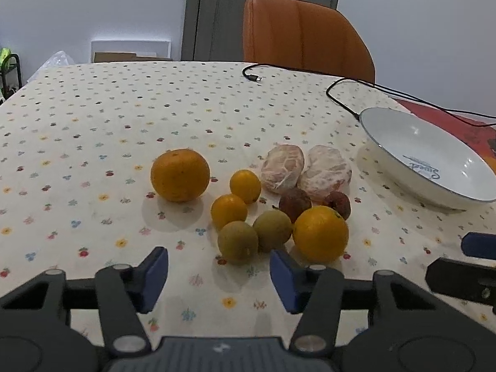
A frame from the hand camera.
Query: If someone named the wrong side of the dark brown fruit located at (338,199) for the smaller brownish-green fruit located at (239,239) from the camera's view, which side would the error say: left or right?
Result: Right.
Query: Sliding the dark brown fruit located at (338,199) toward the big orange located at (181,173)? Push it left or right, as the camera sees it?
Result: Left.
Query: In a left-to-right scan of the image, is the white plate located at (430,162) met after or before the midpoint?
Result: After.
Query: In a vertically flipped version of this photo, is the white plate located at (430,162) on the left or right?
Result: Right.
